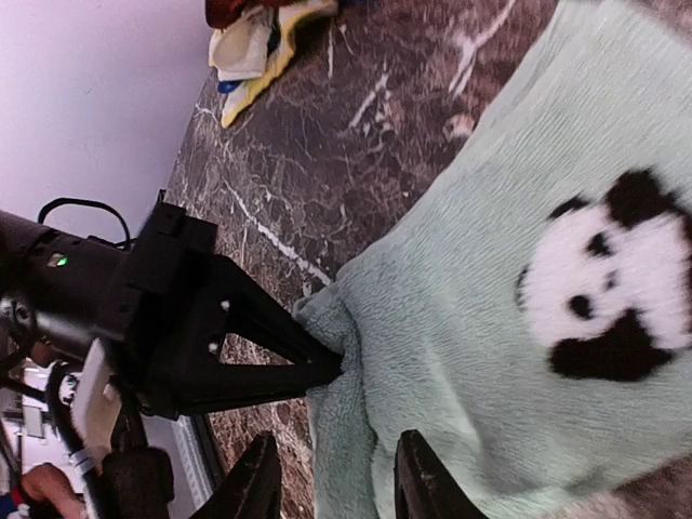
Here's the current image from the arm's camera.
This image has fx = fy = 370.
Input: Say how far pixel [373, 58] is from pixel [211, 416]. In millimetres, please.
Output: 337 millimetres.
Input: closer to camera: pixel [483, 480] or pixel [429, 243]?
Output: Pixel [483, 480].
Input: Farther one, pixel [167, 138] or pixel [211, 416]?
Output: Pixel [167, 138].
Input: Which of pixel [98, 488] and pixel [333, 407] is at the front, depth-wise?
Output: Pixel [98, 488].
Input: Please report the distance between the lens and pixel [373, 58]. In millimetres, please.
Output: 201 millimetres.
